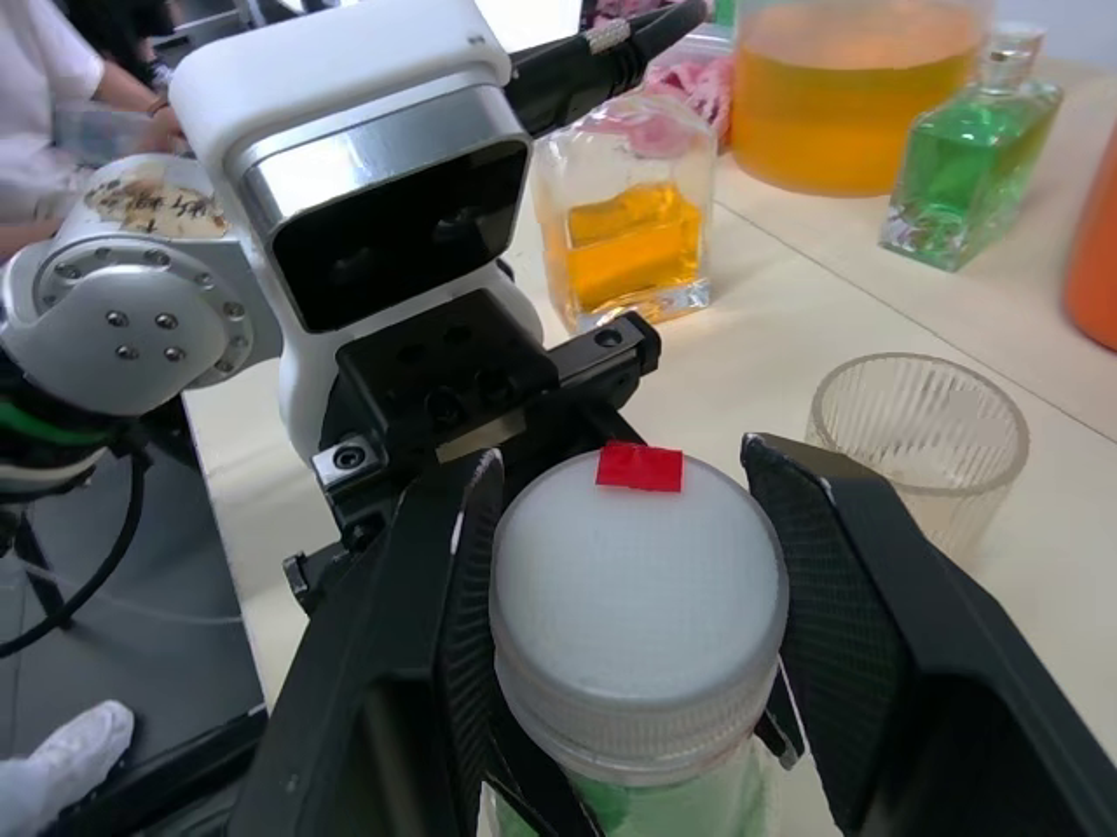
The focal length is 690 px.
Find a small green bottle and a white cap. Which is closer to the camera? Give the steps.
Small green bottle: at (969, 147), depth ≈ 39.6 cm
White cap: at (637, 602), depth ≈ 8.1 cm
Depths: 8.1 < 39.6
Closer to the camera: white cap
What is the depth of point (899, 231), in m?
0.446
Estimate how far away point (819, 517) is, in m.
0.077
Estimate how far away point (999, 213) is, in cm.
44.6
